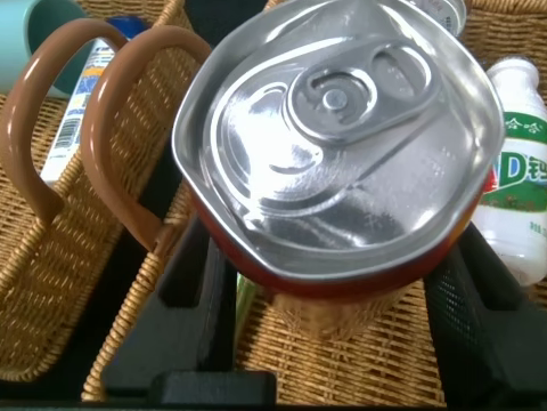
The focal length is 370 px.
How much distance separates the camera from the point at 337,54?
0.309 ft

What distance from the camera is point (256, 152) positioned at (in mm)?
87

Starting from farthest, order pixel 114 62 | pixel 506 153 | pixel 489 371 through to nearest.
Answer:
pixel 506 153
pixel 114 62
pixel 489 371

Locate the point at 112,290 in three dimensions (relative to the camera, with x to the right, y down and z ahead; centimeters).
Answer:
(-10.8, 5.7, 25.6)

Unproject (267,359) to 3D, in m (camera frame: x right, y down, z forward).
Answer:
(-0.003, 0.089, 0.214)

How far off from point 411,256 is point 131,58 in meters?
0.147

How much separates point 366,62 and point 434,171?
0.108ft

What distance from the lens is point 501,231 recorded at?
0.571ft

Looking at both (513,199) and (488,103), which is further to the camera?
(513,199)

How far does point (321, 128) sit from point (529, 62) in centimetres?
21.6

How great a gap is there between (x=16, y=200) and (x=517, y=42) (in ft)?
1.289

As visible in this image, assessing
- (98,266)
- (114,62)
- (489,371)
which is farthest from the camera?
(98,266)

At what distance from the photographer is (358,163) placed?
0.081 meters

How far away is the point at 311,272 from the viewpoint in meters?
0.076

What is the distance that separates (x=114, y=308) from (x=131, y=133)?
11.6 cm

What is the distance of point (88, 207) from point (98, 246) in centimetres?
3.1

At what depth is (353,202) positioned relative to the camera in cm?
7.9

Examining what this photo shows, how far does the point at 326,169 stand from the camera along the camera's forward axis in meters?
0.081

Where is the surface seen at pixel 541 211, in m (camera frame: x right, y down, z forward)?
(0.135, 0.003, 0.176)

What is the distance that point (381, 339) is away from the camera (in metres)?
0.205

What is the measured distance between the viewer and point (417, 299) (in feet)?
0.693

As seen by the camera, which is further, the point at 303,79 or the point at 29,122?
the point at 29,122

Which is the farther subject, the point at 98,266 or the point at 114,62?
the point at 98,266
